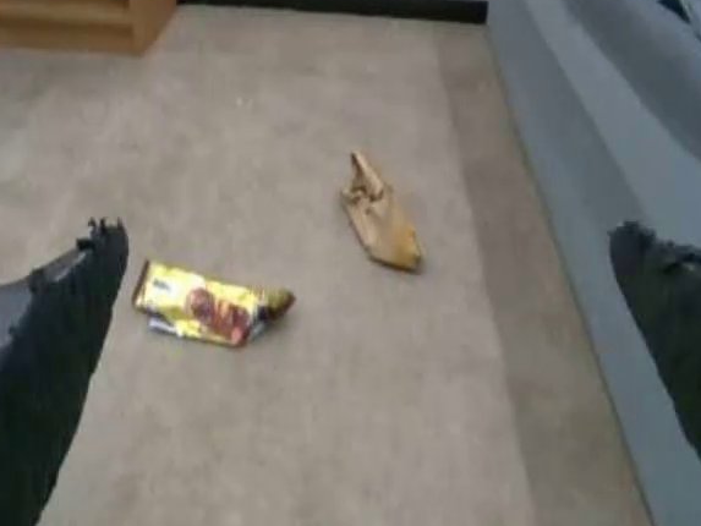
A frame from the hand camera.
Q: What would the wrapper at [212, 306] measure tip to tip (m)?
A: ~0.178 metres
